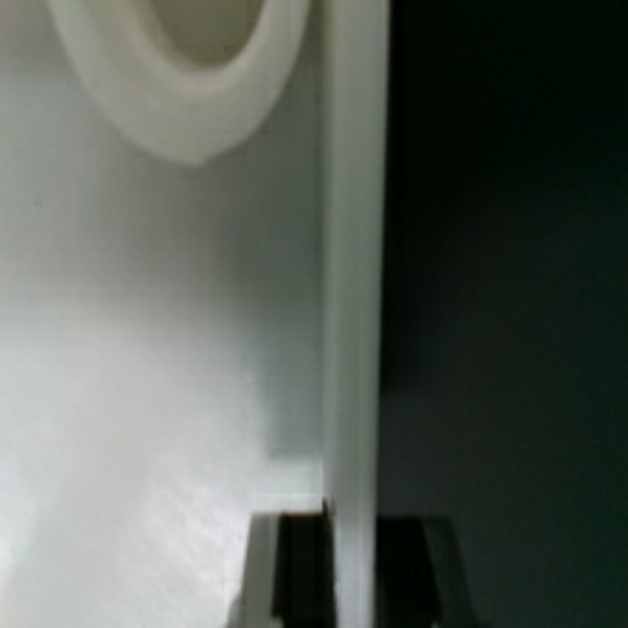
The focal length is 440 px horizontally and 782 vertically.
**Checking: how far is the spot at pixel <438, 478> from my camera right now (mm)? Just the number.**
116

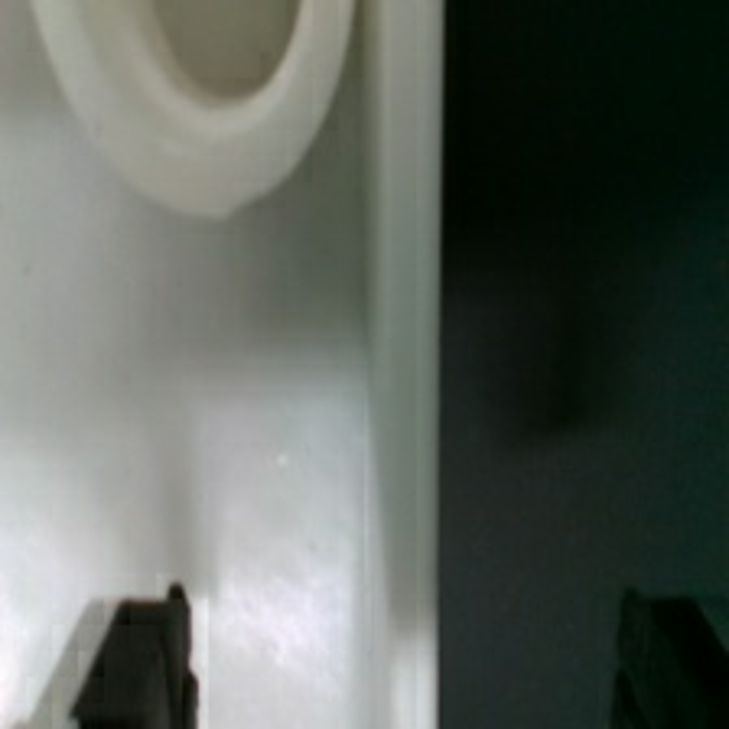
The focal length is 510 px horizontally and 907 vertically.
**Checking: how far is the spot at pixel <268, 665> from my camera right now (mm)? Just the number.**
109

